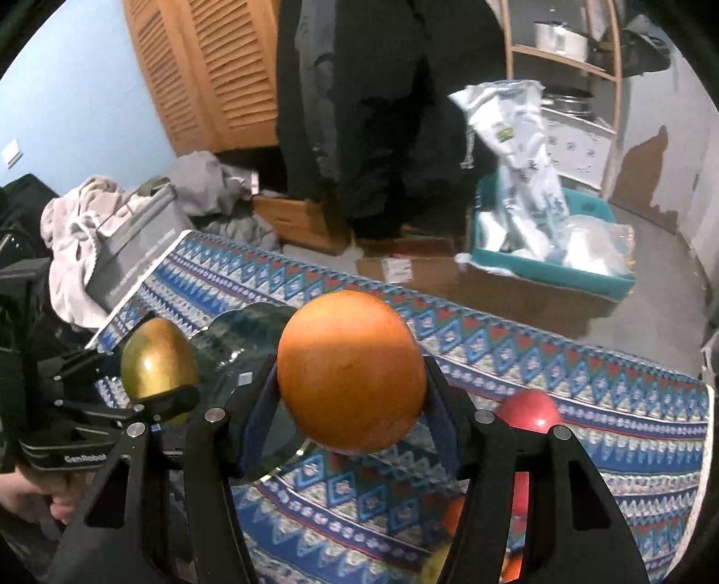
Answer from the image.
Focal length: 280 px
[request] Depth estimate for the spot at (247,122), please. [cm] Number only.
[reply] 68.9
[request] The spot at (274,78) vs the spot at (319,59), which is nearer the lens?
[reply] spot at (319,59)
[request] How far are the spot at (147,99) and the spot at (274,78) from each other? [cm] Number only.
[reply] 75.0
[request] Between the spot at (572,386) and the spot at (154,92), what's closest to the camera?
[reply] spot at (572,386)
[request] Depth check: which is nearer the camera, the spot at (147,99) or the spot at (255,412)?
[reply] spot at (255,412)
